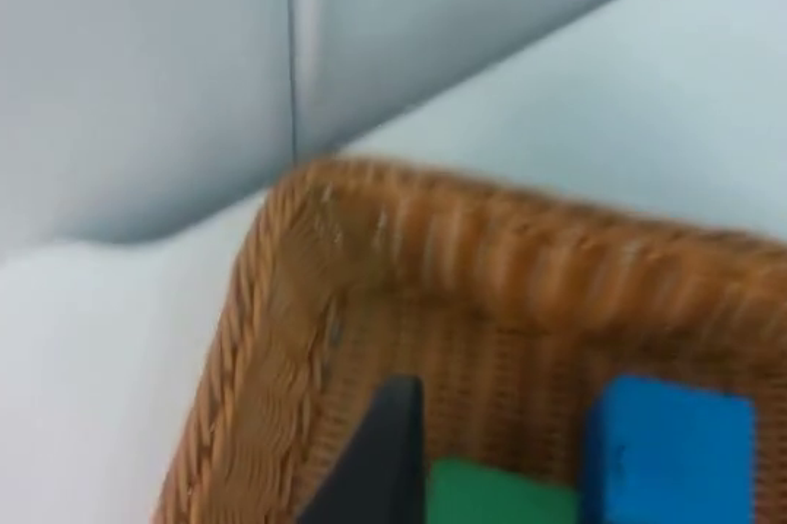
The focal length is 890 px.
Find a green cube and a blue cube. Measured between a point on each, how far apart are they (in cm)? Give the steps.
Green cube: pixel (467, 494), depth ~ 30.1 cm
Blue cube: pixel (669, 447), depth ~ 31.3 cm
Gap in the image plane ~ 7.2 cm
Depth gap = 31.3 - 30.1 = 1.2 cm
Total distance = sqrt(gap in the image plane**2 + depth gap**2) = sqrt(7.2**2 + 1.2**2) = 7.3 cm
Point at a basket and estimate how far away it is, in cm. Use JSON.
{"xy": [380, 269], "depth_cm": 38.2}
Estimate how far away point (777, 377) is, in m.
0.39
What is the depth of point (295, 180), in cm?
34.5
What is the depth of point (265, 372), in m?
0.33
